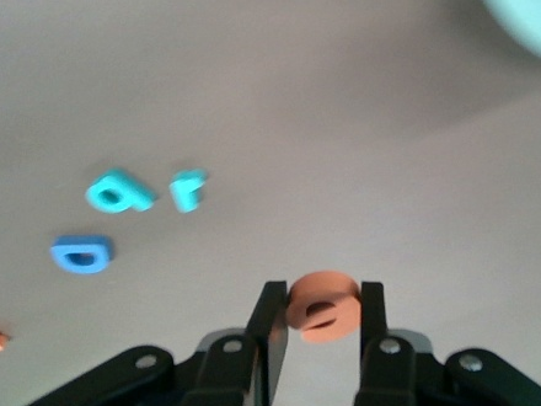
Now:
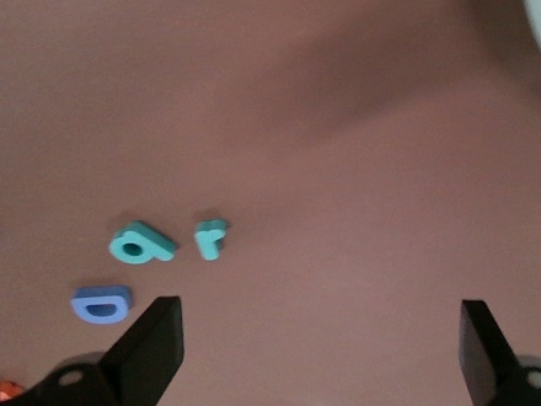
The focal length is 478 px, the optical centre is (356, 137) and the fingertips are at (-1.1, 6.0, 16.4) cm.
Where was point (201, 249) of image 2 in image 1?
[179, 200]
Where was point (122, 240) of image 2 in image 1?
[100, 186]
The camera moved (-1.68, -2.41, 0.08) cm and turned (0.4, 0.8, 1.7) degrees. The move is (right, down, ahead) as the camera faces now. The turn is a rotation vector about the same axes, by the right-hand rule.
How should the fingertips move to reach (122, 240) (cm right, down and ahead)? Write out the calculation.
In image 1: (100, 186)
Lens distortion: small
Corrected for the turn = (100, 186) rotated by (-0.4, -0.8, -1.7) degrees = (93, 197)
Shift in y = 197 - 240 = -43 px
Pixels from centre = 197 - 137 = 60 px
Depth = (focal length * move down - pixels from centre * move ahead) / shift = (478 * (-2.41) - 60 * 0.08) / (-43) = (-1151.98 - 4.8) / (-43) = -1156.78 / (-43) = 26.9 cm
Right of the camera = (x - centre x) * depth / focal length = (122 - 356) * 26.9 / 478 = -13.2 cm
Down from the camera = (y - centre y) * depth / focal length = (240 - 137) * 26.9 / 478 = 5.8 cm
From the fingertips = (right, down, depth) - fingertips = (-13.2, 5.8, 26.9) - (-1.1, 6.0, 16.4) = (-12.1, -0.2, 10.5) cm
Would the fingertips close on that exact spot? no
